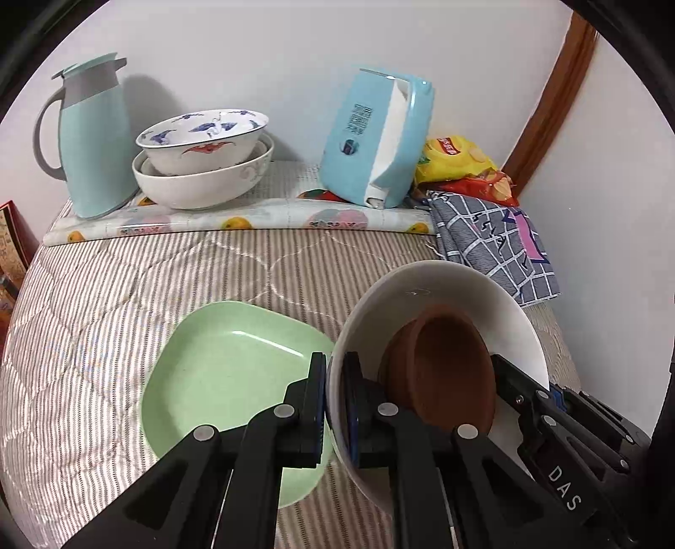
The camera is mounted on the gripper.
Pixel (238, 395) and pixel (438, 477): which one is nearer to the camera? Pixel (438, 477).
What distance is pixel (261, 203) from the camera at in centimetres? 30.5 centimeters.
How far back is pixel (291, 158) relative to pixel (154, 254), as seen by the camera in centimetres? 17.3 centimeters.
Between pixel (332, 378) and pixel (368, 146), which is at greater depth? Pixel (368, 146).
